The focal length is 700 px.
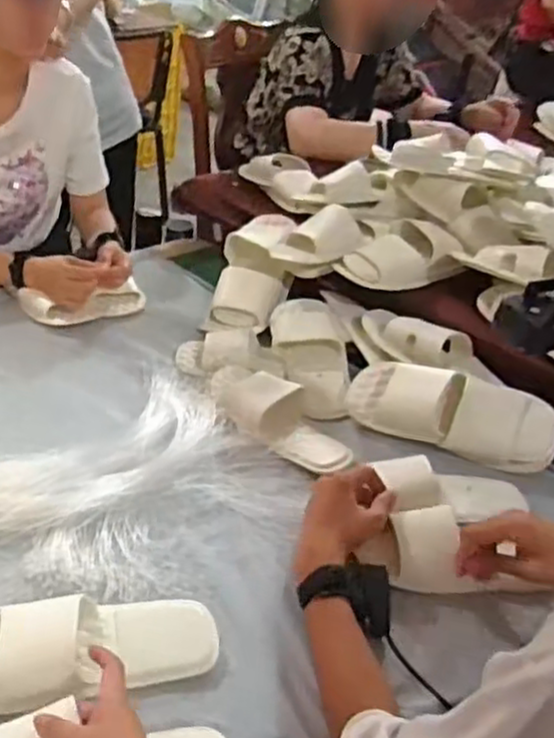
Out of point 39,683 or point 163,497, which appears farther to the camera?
point 163,497

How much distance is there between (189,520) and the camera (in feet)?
2.551

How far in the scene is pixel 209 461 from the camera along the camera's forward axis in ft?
2.742

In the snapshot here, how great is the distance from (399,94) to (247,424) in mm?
1036

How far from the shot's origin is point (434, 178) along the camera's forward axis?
1.131 meters

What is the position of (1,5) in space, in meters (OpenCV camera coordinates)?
(-0.397, -0.517, 1.017)

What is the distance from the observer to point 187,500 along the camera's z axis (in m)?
0.794

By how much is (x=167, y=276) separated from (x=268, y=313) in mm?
210

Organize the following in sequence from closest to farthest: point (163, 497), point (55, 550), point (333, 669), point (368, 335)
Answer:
point (333, 669), point (55, 550), point (163, 497), point (368, 335)

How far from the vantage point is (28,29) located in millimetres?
1049

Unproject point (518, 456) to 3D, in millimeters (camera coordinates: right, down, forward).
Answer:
(278, 108, 885)

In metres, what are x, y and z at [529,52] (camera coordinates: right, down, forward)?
(0.602, -0.769, 1.972)

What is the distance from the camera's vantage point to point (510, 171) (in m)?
1.116

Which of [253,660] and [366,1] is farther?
[366,1]

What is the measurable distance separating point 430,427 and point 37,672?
548mm

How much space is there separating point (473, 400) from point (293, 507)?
0.269 meters

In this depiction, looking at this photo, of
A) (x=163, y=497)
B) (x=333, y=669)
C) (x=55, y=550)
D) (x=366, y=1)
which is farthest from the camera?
(x=366, y=1)

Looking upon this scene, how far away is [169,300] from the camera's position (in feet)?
3.798

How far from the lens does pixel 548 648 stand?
17.09 inches

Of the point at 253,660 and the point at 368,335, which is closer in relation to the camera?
the point at 253,660

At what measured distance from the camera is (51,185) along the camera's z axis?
3.998 feet

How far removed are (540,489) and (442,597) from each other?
0.738ft

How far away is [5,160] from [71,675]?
2.940 ft
